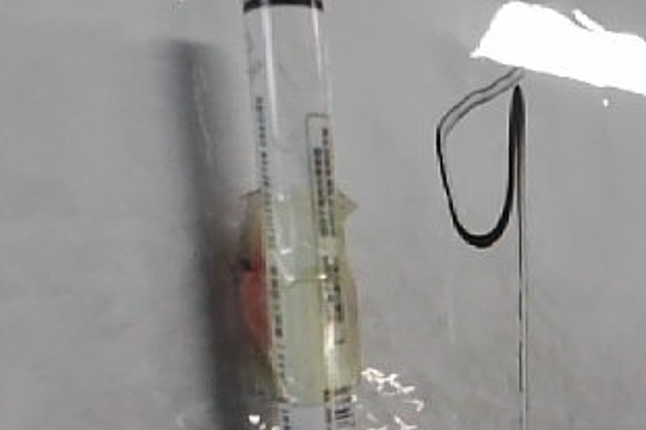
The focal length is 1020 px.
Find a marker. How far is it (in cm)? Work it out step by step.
Pixel: (308, 279)
Opposite edges: (267, 303), (354, 297)
Size in the image = √((354 - 267)² + (303 - 297)²) = 87 px
Real size ≈ 1.7 cm
Distance from the camera = focal length · real size / size in the image = 1020 · 1.7 / 87 = 19.9 cm
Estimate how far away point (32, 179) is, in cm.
18.2
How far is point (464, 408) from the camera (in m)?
0.260
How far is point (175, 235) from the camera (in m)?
0.201
